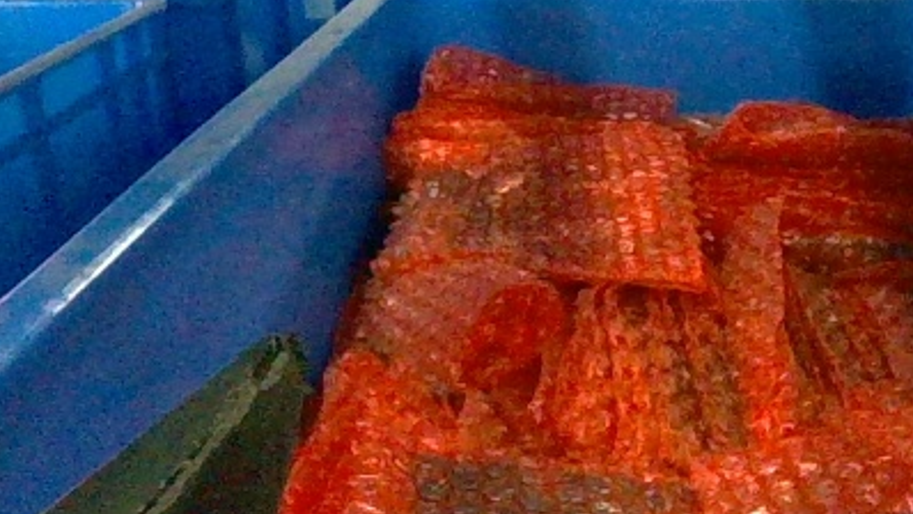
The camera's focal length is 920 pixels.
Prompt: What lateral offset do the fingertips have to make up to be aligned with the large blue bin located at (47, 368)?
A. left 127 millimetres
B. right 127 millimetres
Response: A

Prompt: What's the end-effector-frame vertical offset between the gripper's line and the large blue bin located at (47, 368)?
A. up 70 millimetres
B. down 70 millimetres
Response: B

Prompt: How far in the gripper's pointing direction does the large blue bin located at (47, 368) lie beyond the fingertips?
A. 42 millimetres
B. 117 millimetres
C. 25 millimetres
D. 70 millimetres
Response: D

